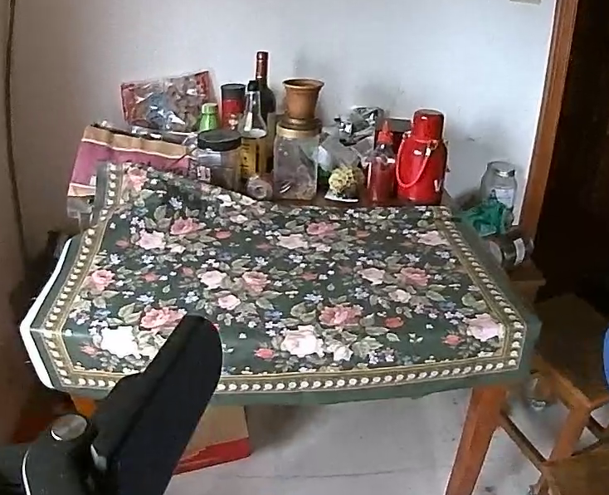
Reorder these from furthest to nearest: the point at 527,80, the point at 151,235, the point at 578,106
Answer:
the point at 578,106, the point at 527,80, the point at 151,235

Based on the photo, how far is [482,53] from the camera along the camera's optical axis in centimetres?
120.1

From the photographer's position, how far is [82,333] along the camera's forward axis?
2.169 feet

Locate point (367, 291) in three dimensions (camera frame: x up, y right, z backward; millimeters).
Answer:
(-66, 93, -766)

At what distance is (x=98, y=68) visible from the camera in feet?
3.894

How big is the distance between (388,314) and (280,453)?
2.554ft

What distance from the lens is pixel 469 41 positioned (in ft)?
3.888

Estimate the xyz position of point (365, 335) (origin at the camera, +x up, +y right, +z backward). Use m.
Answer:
(-0.117, 0.079, -0.675)

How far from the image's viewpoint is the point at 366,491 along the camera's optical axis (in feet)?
3.932

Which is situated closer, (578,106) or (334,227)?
(334,227)

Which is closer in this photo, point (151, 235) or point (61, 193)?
point (151, 235)

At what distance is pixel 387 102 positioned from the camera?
1.266 metres

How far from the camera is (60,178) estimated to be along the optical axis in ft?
4.313

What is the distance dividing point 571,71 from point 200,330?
2448mm

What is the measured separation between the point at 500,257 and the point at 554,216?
128.5cm

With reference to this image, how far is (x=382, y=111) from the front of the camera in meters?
1.265

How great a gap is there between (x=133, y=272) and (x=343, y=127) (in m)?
0.665
